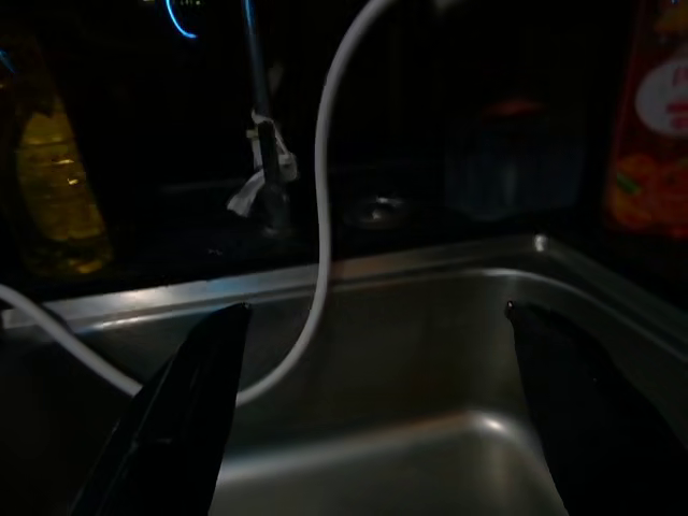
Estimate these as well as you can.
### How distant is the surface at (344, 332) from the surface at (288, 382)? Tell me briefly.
My estimate is 7.7cm.

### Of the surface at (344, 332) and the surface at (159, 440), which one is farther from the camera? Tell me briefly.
The surface at (344, 332), by depth.

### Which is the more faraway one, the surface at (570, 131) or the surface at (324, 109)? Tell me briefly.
The surface at (570, 131) is further.

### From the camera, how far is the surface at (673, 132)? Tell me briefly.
Looks like 34.7cm.

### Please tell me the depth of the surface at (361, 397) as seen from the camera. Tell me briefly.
Its depth is about 46.4cm.

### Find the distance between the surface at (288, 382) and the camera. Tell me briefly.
About 44.0cm.

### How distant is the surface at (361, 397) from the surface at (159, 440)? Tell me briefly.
Roughly 42.1cm.

